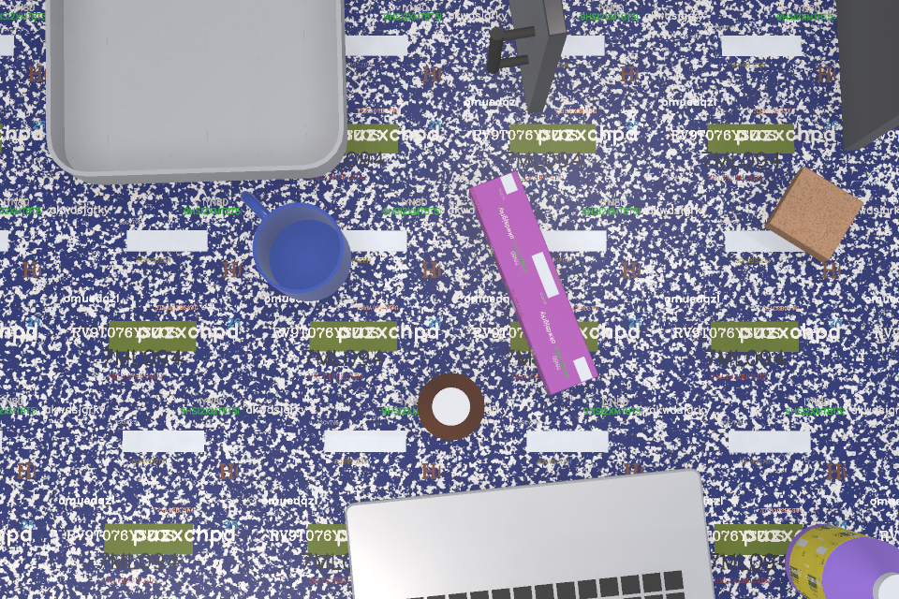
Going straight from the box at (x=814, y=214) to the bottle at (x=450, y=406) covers 384 mm.
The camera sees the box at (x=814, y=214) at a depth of 1125 mm.
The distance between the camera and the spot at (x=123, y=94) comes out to 1154 mm.
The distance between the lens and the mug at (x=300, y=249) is 1141 mm.
